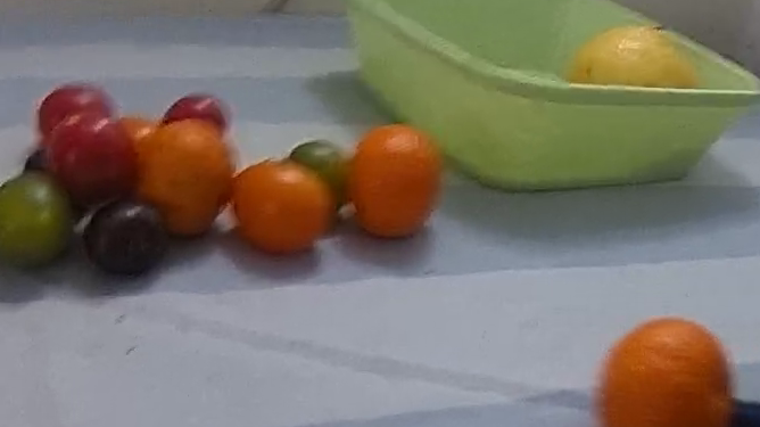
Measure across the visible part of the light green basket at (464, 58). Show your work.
Physical span ~ 17.9 cm
Edges: (360, 66), (743, 111)
Apparent span = sqrt((743 - 360)**2 + (111 - 66)**2) = 386 px
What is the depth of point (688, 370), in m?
0.21
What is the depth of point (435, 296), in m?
0.27
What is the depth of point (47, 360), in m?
0.20
